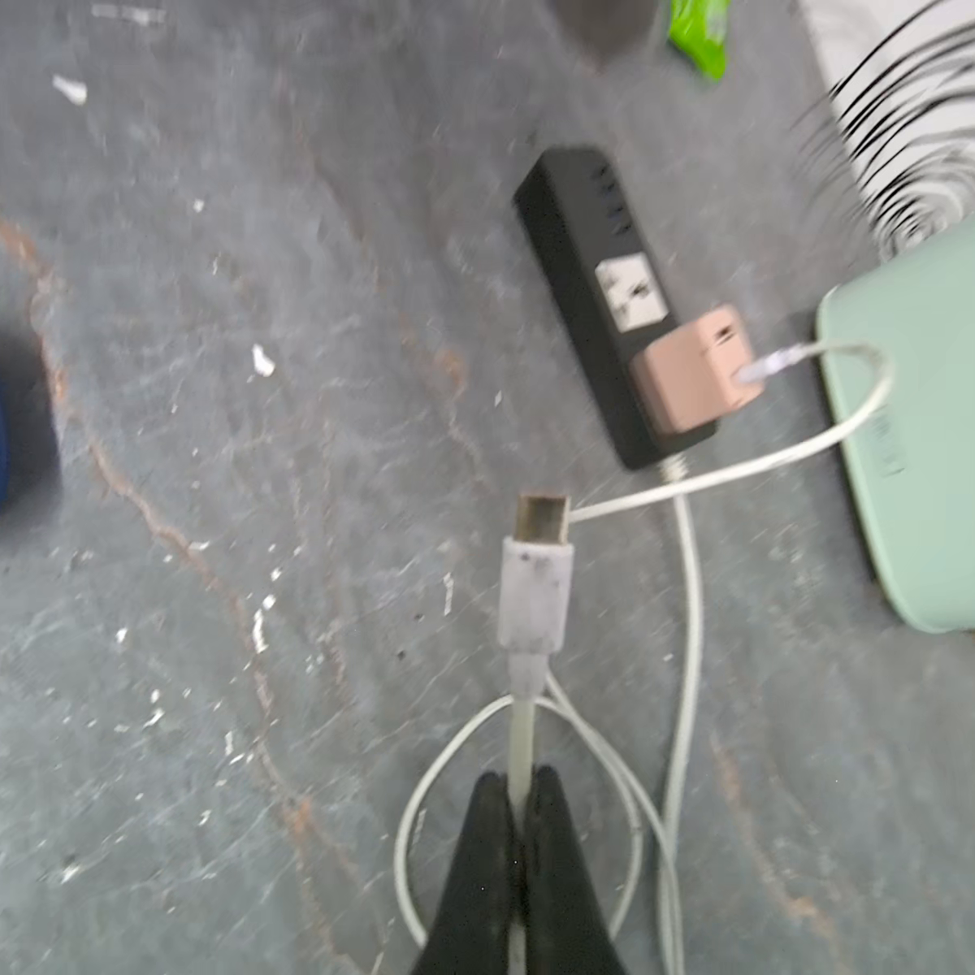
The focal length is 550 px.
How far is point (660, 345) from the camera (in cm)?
24.8
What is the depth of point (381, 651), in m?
0.216
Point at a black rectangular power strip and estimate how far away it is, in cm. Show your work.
Location: (569, 197)
Endpoints: (564, 321), (659, 282)
Size in the image = √((659 − 564)² + (321 − 282)²) = 103 px
True size ≈ 5.3 cm
Distance from the camera = focal length × true size ÷ size in the image = 550 × 5.3 ÷ 103 = 28.3 cm
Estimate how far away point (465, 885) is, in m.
0.069
